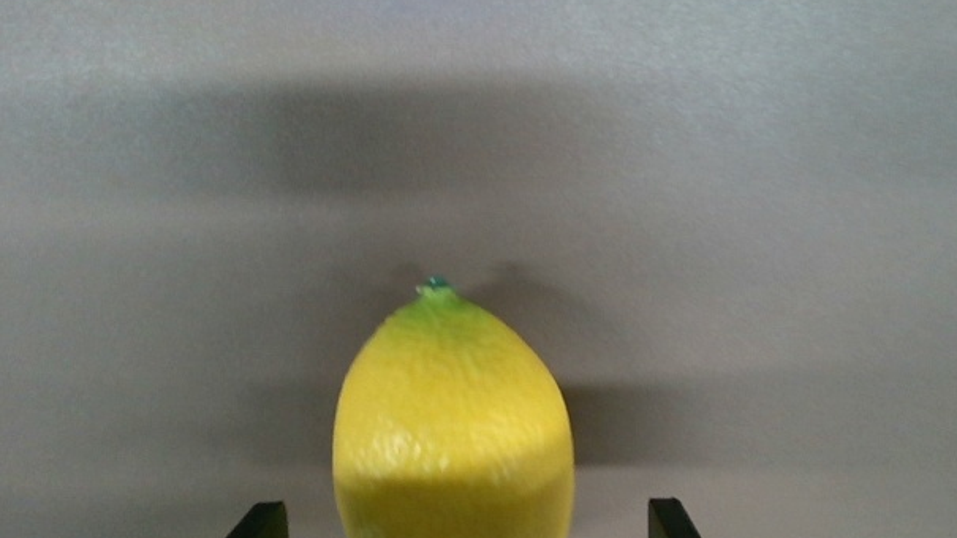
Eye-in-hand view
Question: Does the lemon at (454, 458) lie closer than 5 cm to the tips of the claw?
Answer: yes

